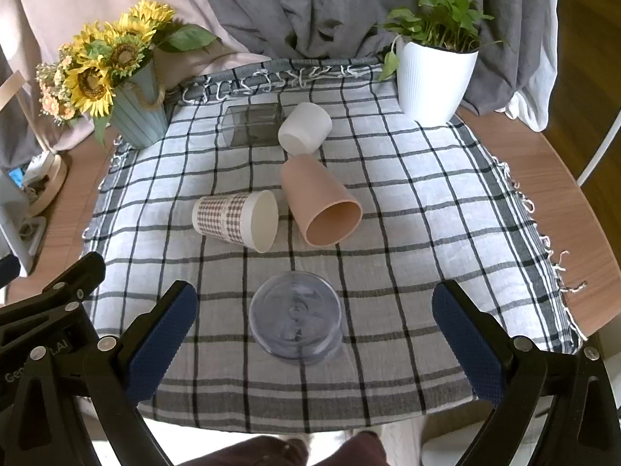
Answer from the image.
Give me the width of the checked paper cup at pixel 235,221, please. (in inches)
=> 2.3
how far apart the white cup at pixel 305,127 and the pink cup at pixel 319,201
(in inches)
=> 5.8
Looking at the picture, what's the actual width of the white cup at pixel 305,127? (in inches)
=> 2.6
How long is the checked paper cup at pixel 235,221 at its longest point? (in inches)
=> 4.3
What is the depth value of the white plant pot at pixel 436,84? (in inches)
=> 15.8
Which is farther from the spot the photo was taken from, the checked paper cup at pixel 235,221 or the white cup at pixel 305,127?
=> white cup
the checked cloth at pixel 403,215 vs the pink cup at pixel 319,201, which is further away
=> checked cloth
